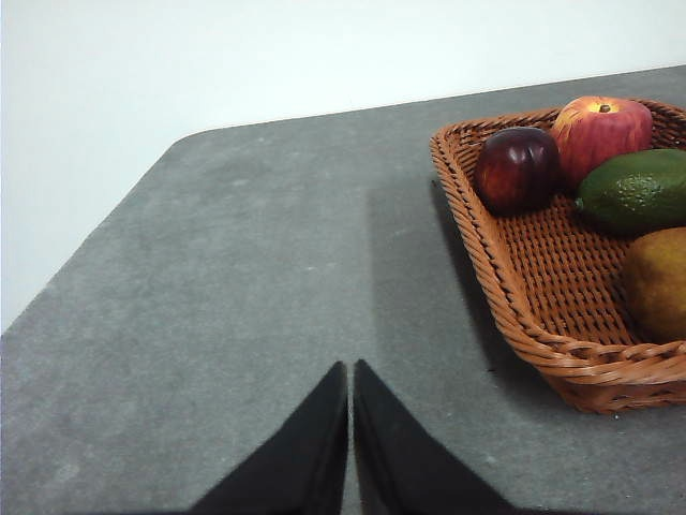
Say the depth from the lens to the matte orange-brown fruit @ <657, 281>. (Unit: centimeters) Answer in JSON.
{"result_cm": 23.7}
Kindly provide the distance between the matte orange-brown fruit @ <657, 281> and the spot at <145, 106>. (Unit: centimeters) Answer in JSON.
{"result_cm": 68.2}
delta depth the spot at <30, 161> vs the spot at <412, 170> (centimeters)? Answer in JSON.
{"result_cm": 23.3}
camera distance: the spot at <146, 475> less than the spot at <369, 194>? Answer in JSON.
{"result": true}
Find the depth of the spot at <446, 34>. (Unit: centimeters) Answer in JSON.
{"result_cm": 65.8}
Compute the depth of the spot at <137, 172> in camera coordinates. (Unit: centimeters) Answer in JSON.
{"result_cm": 75.1}
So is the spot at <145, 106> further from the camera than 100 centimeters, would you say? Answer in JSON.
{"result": false}
